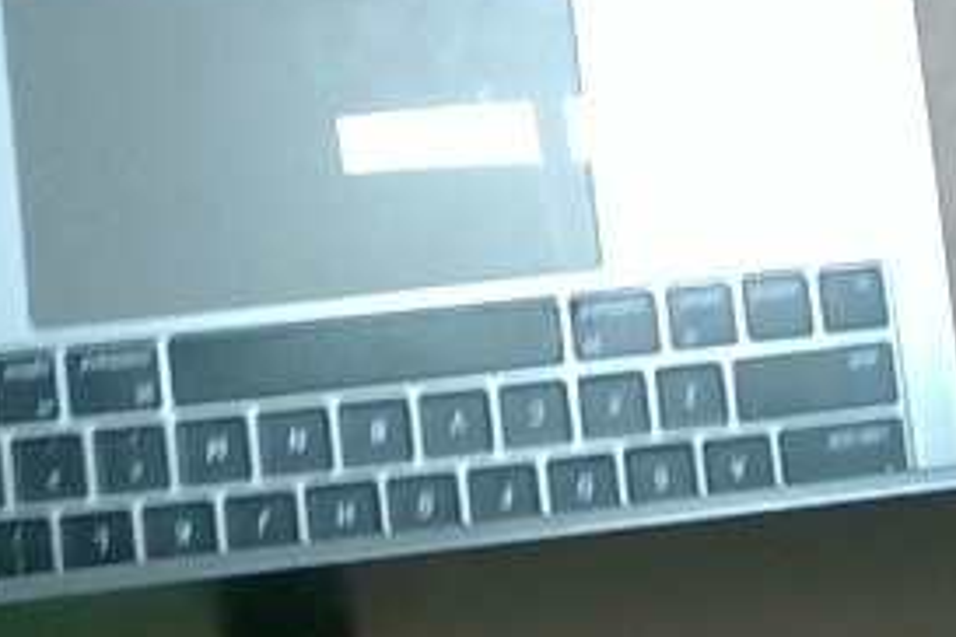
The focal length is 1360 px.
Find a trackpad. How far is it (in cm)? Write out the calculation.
Pixel: (302, 127)
Endpoints: (17, 153), (574, 98)
Size in pixels = √((574 − 17)² + (153 − 98)²) = 560 px
Physical size ≈ 13.3 cm
Depth = focal length × physical size / size in pixels = 1360 × 13.3 / 560 = 32.3 cm
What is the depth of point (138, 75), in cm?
32.1
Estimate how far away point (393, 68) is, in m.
0.326
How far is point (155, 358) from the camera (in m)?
0.316
